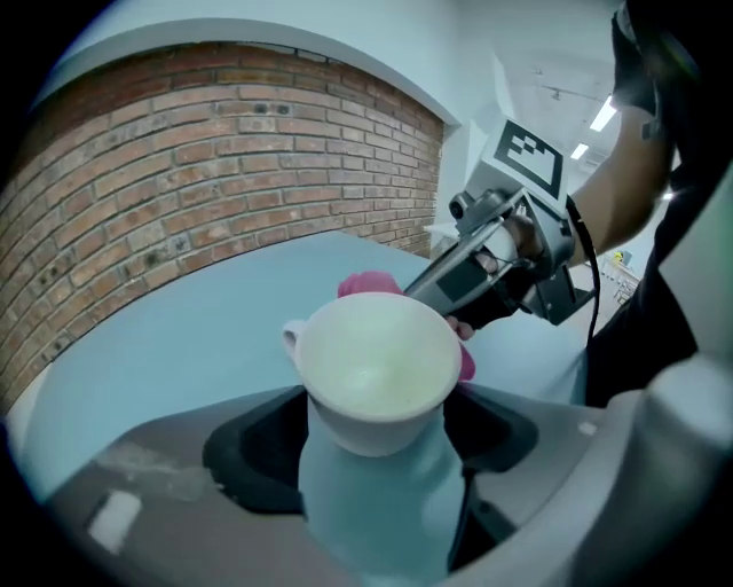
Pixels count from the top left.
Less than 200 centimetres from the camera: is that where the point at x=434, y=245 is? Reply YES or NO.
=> YES.
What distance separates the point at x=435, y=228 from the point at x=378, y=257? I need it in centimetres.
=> 57.9 centimetres.
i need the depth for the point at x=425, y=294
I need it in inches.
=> 4.3 inches.
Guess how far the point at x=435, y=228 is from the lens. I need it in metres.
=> 0.828 metres.
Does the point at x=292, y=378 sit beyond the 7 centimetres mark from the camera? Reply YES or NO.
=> YES.
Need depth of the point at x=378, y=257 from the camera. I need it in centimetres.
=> 42.3 centimetres.
